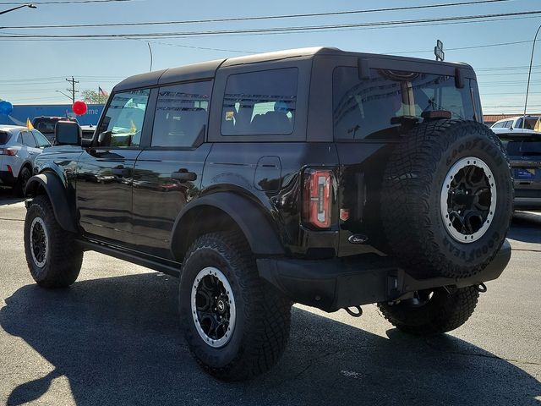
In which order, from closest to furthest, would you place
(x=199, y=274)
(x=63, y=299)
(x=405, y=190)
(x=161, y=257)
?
(x=405, y=190), (x=199, y=274), (x=161, y=257), (x=63, y=299)

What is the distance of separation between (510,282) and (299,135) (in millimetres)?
4126

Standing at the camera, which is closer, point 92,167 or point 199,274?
point 199,274

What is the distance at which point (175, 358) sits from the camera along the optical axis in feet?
12.3

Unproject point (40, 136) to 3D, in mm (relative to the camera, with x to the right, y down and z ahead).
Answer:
(-6122, -1764, 14859)

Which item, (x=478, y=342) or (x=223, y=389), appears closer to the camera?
(x=223, y=389)

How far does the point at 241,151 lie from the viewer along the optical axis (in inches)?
134

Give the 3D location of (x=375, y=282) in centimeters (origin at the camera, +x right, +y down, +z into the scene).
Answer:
(57, 44, 305)

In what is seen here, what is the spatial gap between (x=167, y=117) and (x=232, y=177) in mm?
1118

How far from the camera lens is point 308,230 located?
297cm

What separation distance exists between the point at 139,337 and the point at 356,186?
83.4 inches

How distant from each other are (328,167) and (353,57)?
738 millimetres

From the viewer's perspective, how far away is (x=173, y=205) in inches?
151

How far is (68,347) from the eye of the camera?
12.8 ft

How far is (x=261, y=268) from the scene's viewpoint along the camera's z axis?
3.12 m

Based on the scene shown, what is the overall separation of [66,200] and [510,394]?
3.94 m

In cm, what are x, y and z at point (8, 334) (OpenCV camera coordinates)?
(-194, 97, 414)

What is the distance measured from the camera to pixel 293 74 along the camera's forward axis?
10.7 feet

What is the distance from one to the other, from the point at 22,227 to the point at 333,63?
304 inches

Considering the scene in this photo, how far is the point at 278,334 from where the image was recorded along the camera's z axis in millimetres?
3223

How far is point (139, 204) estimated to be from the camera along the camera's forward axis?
4211 millimetres

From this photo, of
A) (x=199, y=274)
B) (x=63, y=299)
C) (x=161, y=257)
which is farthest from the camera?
(x=63, y=299)
